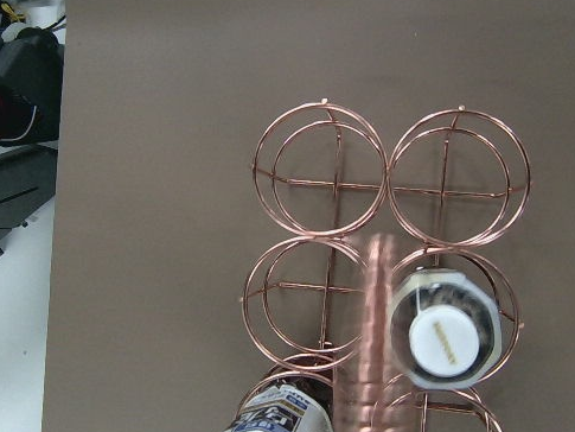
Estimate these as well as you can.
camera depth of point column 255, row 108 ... 479 millimetres
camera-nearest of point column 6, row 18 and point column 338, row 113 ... Point column 338, row 113
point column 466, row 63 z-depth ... 452 millimetres
